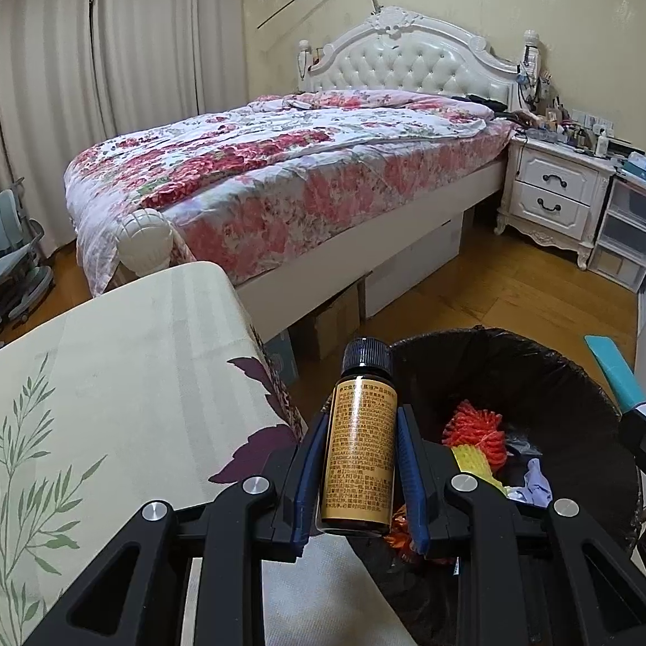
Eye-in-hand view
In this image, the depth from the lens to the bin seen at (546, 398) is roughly 294 millimetres.
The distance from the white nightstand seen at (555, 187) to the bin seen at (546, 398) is 1456 millimetres.
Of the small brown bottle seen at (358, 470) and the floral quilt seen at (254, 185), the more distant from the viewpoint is the floral quilt.
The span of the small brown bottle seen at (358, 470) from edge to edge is 21 millimetres.
